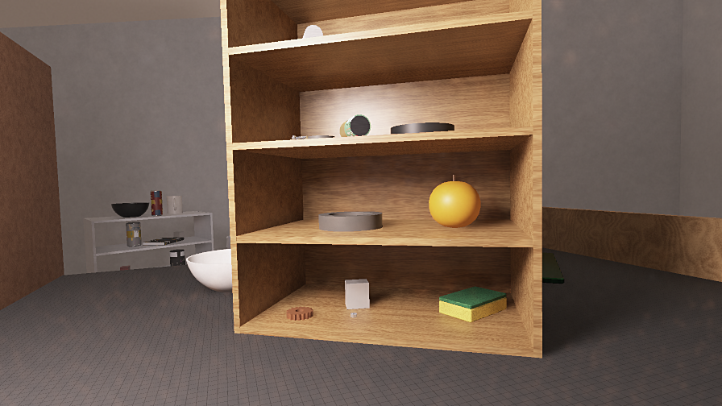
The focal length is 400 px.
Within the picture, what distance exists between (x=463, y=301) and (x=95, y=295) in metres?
0.772

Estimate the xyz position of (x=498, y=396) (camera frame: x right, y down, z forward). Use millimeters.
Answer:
(144, 204, 418)

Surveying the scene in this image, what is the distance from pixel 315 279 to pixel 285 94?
1.284 feet

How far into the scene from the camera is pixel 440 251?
0.789m

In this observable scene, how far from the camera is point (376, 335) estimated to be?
1.858 feet

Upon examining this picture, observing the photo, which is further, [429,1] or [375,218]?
[429,1]

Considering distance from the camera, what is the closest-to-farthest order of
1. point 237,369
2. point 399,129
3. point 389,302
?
point 237,369, point 399,129, point 389,302

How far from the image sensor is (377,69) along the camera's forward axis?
69.1 centimetres

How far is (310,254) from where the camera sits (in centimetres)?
86.0

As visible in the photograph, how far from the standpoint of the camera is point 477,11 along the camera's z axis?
29.40 inches

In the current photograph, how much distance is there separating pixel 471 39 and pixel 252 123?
0.363 meters

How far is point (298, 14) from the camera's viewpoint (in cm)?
79.2

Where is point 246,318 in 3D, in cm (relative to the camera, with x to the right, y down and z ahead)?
(-18.3, 18.4, 63.2)

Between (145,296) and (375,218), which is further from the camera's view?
(145,296)

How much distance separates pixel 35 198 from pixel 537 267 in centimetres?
107.8

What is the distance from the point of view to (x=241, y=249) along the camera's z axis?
62.0 cm

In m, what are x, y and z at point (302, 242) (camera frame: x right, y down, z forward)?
(-0.085, 0.057, 0.580)

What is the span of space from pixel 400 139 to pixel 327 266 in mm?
406

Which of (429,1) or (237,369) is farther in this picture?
(429,1)

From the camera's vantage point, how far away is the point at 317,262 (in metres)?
0.857

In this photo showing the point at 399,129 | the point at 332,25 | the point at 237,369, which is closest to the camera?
the point at 237,369

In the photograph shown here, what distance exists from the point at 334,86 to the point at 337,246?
332 millimetres

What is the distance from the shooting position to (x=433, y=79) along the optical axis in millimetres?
767
